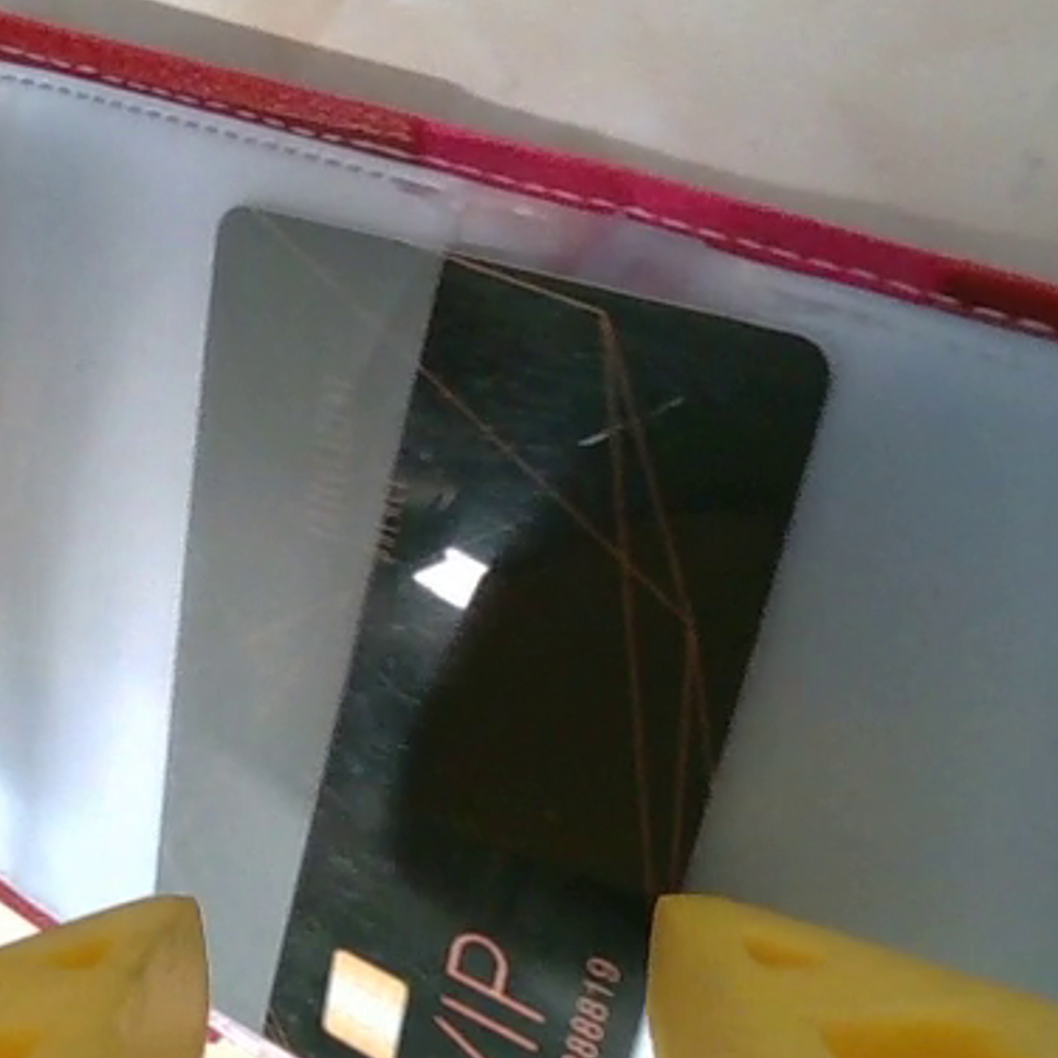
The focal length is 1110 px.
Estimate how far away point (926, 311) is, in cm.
7.9
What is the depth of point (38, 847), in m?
0.14
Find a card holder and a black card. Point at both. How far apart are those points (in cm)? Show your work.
Card holder: pixel (1019, 757), depth: about 8.3 cm
Black card: pixel (605, 447), depth: about 8.9 cm
Difference in the image plane: about 3.9 cm
Depth difference = 8.9 - 8.3 = 0.6 cm
Total distance = sqrt(difference in the image plane^2 + depth difference^2) = sqrt(3.9^2 + 0.6^2) = 3.9 cm
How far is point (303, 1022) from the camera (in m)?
0.12
